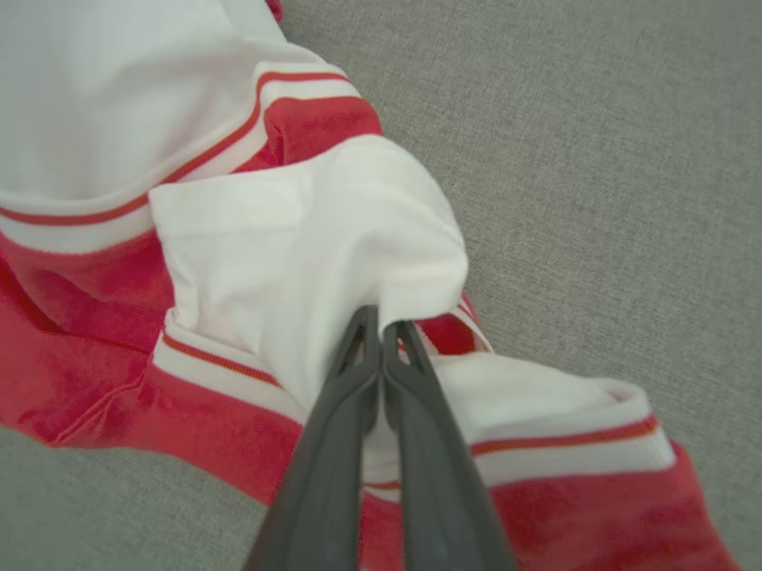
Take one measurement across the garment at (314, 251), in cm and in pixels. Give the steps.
Actual span ≈ 15.4 cm
Edge pixels: (252, 497), (356, 90)
Span in pixels = sqrt((356 - 252)^2 + (497 - 90)^2) = 420 px
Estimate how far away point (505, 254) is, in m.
0.16
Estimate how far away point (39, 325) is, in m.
0.14
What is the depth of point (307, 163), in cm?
12.3
